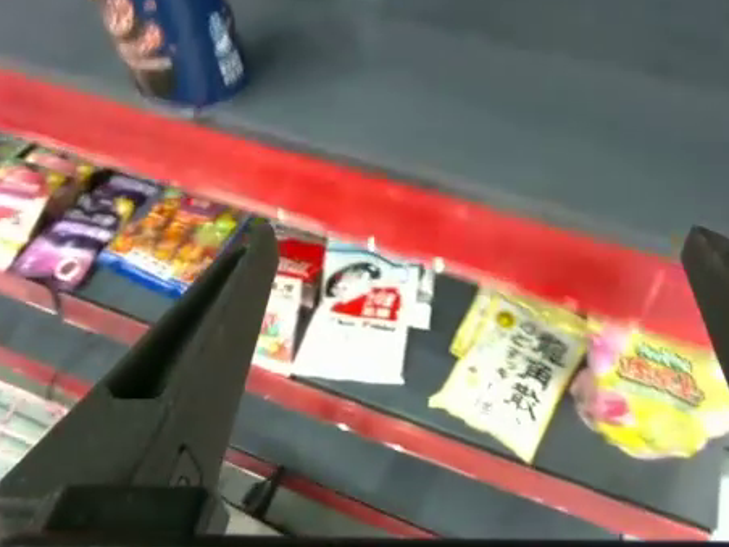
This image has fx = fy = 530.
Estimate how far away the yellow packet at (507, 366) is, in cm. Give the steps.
Real span ≈ 15.0 cm
Opposite edges: (454, 340), (562, 394)
Span in pixels = √((562 − 454)² + (394 − 340)²) = 121 px
Distance = focal length × real span ÷ span in pixels = 530 × 15.0 ÷ 121 = 65.7 cm
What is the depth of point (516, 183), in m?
0.278
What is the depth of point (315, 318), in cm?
68.5
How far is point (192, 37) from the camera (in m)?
0.273
